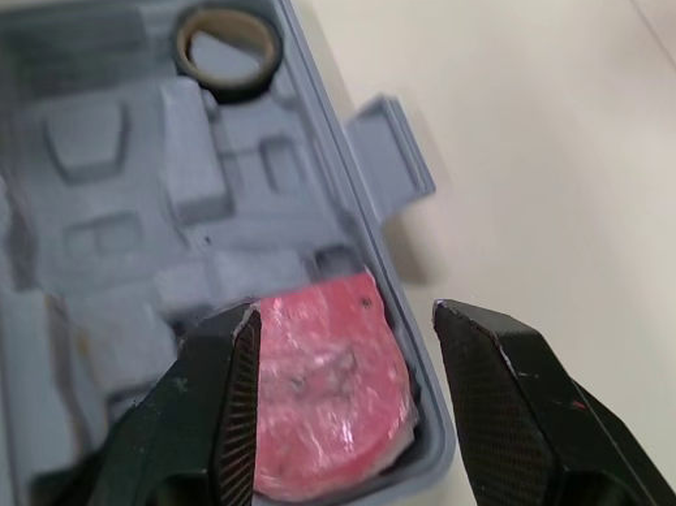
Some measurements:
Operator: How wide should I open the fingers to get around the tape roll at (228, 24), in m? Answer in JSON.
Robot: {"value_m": 0.039}
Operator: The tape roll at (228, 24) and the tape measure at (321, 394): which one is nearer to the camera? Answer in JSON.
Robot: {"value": "tape measure"}
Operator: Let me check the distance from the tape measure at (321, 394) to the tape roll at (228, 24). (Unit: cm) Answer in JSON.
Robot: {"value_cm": 15.0}
